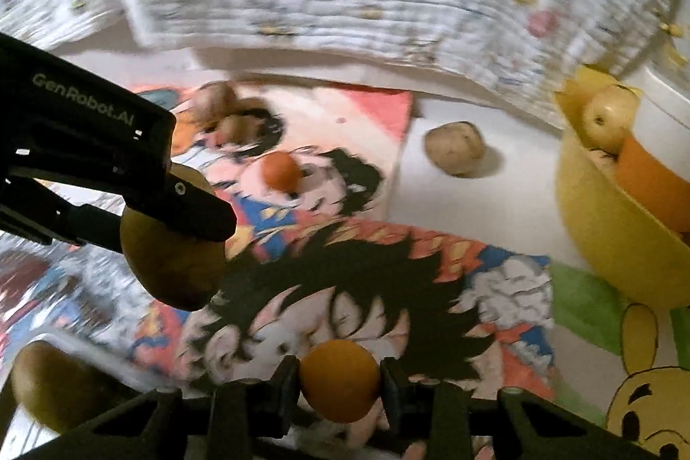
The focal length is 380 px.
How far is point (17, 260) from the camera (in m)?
0.257
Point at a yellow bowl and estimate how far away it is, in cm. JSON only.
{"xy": [626, 245], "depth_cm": 18.7}
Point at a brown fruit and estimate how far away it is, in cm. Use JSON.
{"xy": [179, 268], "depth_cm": 15.9}
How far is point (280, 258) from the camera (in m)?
0.263
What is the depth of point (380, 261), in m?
0.258
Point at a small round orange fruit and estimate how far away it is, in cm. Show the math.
Location: (339, 375)
Opposite edges: (311, 350), (370, 409)
Apparent span = √((370 - 311)² + (409 - 350)²) = 83 px
Physical span ≈ 3.1 cm
Depth = focal length · physical span / apparent span = 380 · 3.1 / 83 = 14.2 cm
